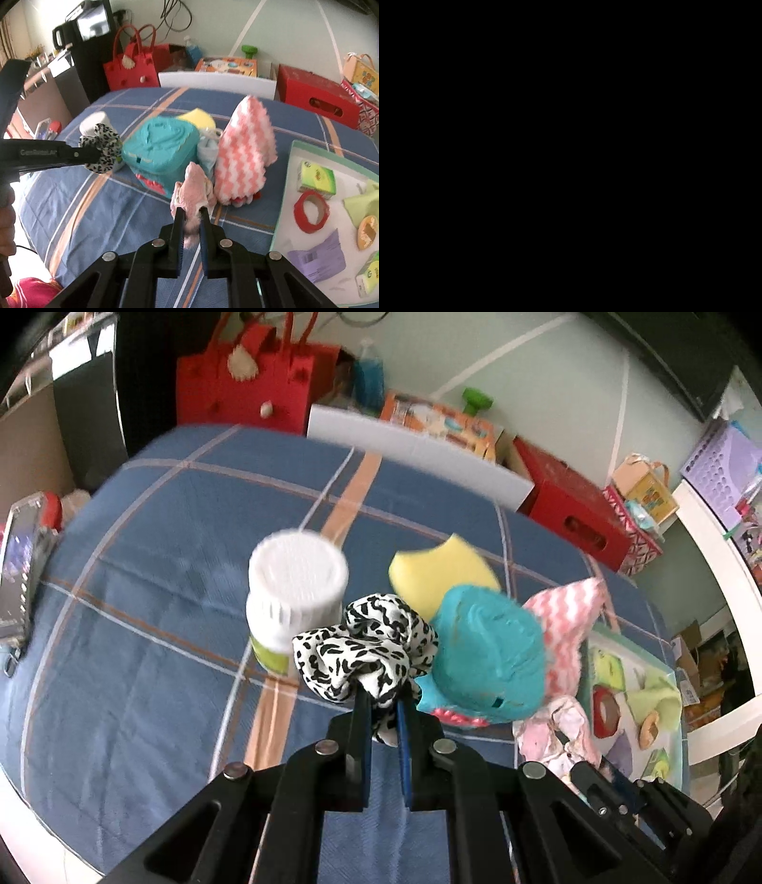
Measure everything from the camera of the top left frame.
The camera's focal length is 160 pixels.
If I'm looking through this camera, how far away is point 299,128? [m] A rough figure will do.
0.29 meters.

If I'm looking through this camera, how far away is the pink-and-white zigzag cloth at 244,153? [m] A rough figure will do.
0.19 meters.

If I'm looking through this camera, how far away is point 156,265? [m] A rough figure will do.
0.06 meters.

